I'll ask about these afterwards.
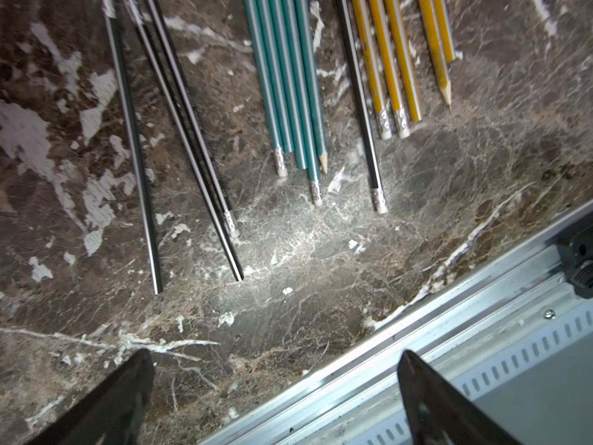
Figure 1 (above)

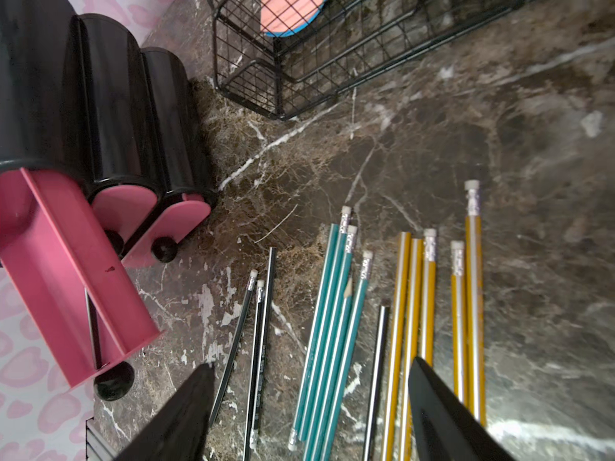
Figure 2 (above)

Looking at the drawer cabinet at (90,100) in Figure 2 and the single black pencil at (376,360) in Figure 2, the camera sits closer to the single black pencil.
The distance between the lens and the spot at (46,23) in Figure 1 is 5.4 inches.
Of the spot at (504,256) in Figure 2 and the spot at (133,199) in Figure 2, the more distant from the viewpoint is the spot at (133,199) in Figure 2.
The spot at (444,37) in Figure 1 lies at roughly 6.9 inches from the camera.
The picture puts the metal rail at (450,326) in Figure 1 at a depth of 9.9 inches.
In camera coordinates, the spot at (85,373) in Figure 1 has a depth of 7.7 inches.
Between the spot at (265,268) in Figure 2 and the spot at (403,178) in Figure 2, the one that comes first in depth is the spot at (403,178) in Figure 2.
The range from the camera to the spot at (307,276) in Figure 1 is 8.3 inches.
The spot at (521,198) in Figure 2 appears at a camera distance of 5.8 inches.
